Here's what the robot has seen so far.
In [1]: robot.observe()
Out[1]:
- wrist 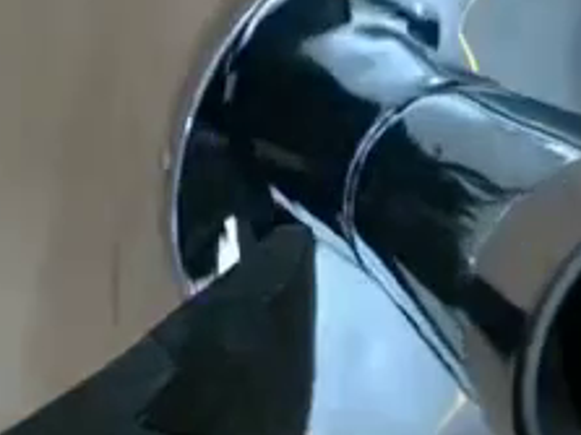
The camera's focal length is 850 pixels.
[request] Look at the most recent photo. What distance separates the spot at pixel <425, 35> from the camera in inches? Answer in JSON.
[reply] {"result_in": 6.1}
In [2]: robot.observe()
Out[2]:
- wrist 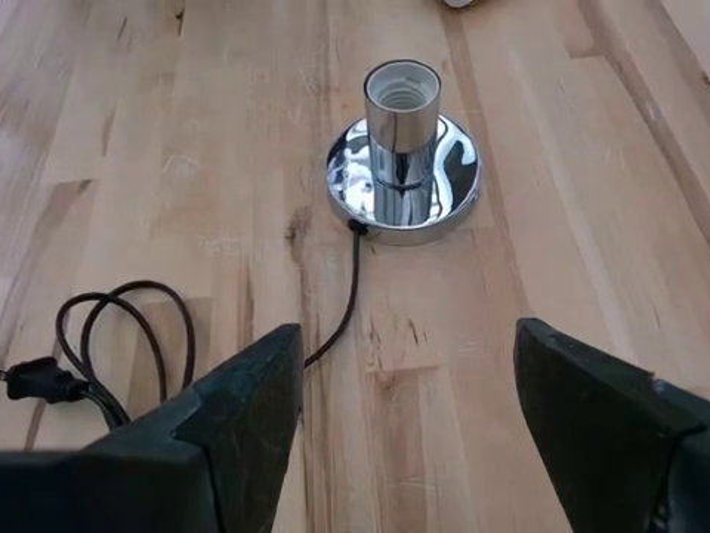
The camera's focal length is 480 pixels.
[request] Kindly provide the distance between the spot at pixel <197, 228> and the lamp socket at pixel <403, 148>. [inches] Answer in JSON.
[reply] {"result_in": 5.6}
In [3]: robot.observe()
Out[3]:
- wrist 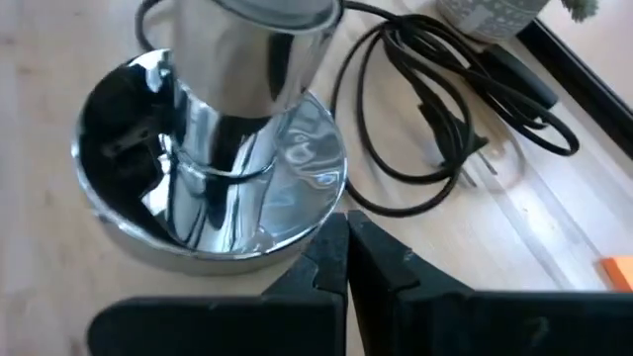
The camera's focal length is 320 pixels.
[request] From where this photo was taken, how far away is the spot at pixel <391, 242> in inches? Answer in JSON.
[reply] {"result_in": 3.2}
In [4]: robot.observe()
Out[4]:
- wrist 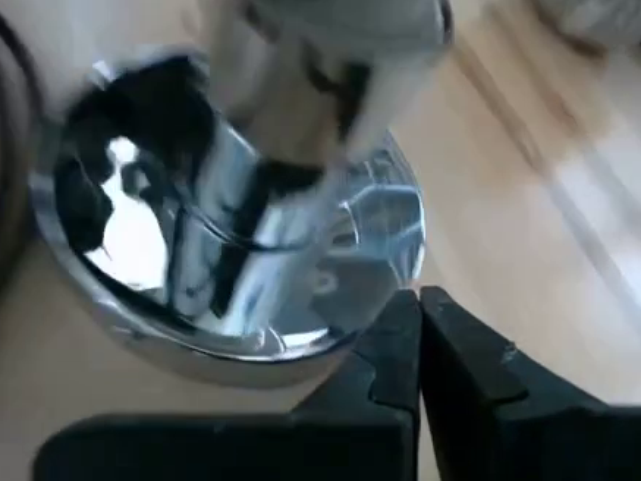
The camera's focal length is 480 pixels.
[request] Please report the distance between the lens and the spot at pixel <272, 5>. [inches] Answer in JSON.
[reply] {"result_in": 2.8}
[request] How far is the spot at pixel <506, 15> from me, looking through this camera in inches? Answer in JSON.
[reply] {"result_in": 10.7}
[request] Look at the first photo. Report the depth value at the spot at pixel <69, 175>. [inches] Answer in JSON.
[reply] {"result_in": 5.8}
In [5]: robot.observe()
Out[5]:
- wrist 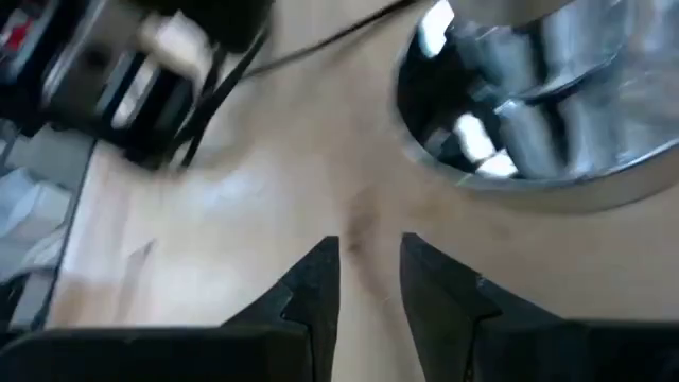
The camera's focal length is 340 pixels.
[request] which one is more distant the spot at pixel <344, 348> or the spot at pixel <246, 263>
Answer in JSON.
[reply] {"result": "spot at pixel <246, 263>"}
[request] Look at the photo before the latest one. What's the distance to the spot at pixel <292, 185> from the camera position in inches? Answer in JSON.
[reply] {"result_in": 3.9}
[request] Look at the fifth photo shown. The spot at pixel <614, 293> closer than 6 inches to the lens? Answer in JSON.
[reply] {"result": true}
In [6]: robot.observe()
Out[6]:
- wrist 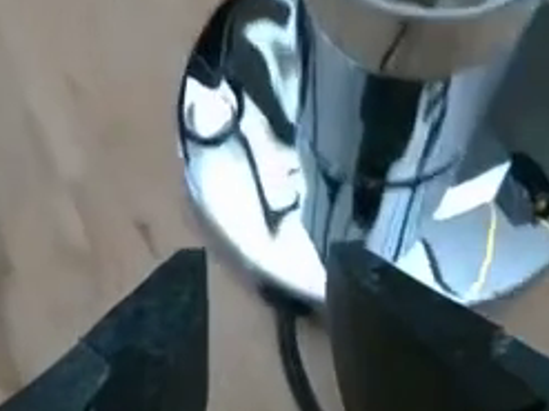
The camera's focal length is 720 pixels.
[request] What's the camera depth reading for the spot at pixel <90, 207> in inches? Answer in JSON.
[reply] {"result_in": 7.0}
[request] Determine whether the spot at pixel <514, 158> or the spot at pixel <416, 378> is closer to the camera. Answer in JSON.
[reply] {"result": "spot at pixel <416, 378>"}
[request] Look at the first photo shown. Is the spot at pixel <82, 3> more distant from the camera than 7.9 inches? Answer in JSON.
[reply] {"result": false}
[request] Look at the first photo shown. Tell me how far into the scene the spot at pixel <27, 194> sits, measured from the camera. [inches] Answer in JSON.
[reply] {"result_in": 5.8}
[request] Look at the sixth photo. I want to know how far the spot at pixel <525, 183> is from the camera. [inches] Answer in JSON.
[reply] {"result_in": 6.4}
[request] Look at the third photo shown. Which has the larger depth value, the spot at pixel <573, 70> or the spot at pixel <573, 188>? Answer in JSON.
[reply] {"result": "spot at pixel <573, 70>"}
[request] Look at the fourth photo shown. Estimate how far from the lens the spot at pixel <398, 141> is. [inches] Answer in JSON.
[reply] {"result_in": 7.3}
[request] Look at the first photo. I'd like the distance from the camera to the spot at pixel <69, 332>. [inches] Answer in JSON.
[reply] {"result_in": 6.1}
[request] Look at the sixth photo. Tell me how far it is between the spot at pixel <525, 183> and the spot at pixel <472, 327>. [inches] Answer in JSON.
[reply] {"result_in": 3.6}
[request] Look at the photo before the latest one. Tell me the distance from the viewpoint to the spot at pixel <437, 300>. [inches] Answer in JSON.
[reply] {"result_in": 2.9}
